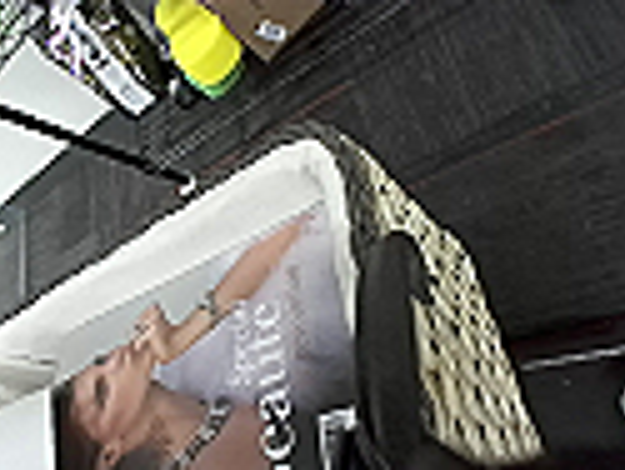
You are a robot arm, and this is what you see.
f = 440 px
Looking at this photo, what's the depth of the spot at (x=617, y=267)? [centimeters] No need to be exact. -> 65
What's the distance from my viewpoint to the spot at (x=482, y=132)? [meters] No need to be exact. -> 0.80
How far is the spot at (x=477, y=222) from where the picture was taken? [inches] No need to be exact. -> 30
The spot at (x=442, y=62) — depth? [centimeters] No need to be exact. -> 86
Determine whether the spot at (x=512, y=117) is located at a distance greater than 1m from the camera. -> No
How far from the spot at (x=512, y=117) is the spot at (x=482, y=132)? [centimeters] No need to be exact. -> 5
